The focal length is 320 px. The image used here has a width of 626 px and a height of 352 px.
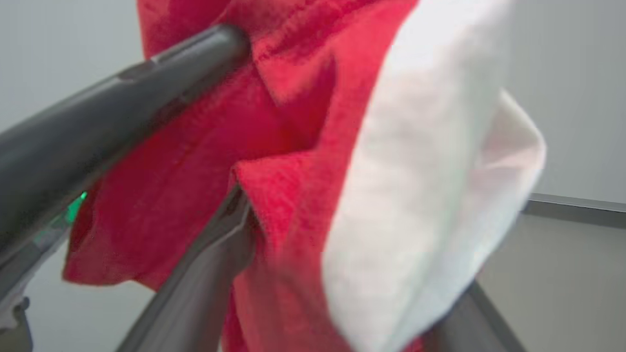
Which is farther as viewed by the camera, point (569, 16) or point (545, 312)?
point (545, 312)

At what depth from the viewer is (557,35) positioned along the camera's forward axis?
0.43m

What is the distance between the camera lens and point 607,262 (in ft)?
1.80

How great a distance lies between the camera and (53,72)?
0.51 m

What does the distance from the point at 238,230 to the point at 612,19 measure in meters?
0.56

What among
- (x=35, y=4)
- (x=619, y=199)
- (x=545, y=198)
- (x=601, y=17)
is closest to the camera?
(x=601, y=17)

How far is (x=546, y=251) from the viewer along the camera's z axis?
59.8 centimetres

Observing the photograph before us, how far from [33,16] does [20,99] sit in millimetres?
140

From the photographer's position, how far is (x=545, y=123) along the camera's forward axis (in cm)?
51.5

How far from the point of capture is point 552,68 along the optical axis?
1.510 ft

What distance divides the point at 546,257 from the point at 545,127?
24.4cm

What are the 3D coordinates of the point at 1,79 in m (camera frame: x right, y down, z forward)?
(-0.523, -0.161, 0.492)

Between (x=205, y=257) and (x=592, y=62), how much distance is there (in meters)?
0.58

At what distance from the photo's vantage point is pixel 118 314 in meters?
0.55

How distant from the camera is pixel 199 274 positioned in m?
0.07

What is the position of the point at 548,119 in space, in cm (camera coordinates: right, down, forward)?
(38.7, -9.2, 51.0)

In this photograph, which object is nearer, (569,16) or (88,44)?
(569,16)

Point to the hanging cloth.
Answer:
[297, 82]
